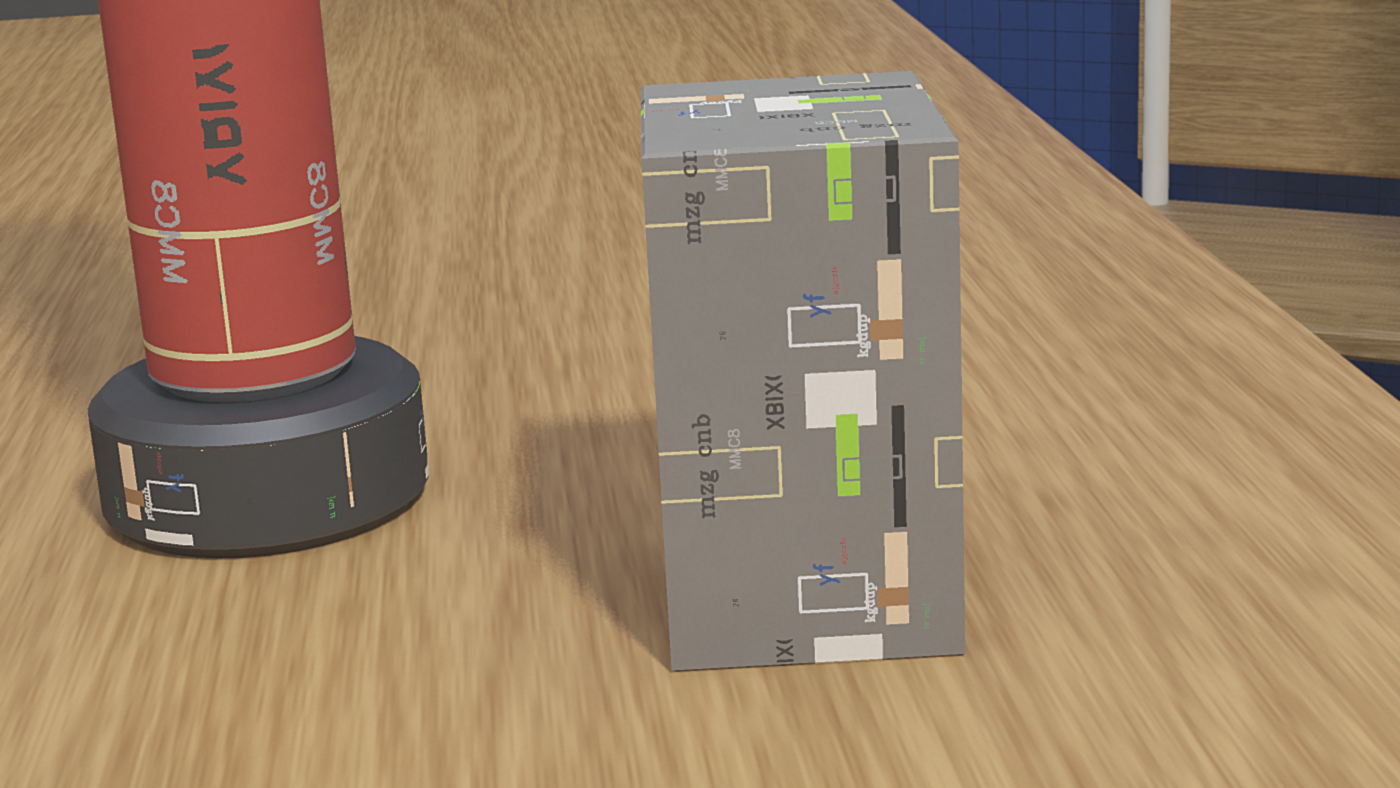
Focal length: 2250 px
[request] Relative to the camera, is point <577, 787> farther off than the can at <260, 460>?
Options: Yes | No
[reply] No
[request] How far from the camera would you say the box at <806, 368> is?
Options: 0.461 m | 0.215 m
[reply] 0.461 m
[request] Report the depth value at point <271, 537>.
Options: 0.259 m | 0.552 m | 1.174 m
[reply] 0.552 m
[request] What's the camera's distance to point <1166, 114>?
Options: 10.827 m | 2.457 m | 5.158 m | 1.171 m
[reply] 2.457 m
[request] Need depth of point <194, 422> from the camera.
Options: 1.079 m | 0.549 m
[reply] 0.549 m
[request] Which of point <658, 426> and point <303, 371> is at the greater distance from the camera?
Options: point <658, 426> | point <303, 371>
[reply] point <303, 371>
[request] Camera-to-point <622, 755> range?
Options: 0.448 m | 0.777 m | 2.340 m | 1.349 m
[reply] 0.448 m
